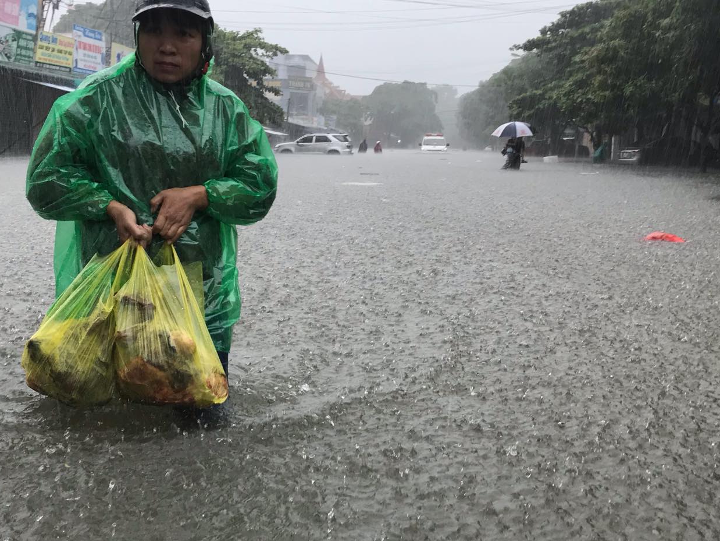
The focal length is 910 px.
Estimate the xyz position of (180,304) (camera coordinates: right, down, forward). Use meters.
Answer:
(-0.52, 0.10, 2.61)

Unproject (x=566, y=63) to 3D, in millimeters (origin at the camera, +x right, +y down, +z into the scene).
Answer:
(9368, -9366, 41680)

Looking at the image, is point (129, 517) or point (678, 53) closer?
point (129, 517)

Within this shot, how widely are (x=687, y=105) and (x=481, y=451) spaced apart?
86.0ft

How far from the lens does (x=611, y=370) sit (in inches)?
141

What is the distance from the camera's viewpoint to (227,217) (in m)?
2.67

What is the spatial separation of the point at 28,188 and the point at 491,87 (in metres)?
74.5

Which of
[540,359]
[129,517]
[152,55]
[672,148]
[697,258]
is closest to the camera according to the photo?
[129,517]

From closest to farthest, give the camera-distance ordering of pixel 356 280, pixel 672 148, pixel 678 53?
pixel 356 280 < pixel 678 53 < pixel 672 148

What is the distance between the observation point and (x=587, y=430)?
2858mm

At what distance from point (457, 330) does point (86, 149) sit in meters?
2.13

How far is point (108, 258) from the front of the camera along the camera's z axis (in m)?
2.63

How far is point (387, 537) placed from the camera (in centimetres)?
208

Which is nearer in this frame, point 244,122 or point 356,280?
point 244,122

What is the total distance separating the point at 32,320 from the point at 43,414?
1.51 metres

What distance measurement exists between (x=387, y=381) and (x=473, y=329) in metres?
1.02

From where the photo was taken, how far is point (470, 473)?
2484mm

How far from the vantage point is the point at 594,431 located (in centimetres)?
284

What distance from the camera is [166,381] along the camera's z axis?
2.55 metres

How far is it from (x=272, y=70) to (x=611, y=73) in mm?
22123

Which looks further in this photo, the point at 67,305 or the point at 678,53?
the point at 678,53

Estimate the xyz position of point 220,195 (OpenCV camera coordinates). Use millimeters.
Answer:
(-404, -216, 2627)

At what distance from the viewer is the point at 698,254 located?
707cm
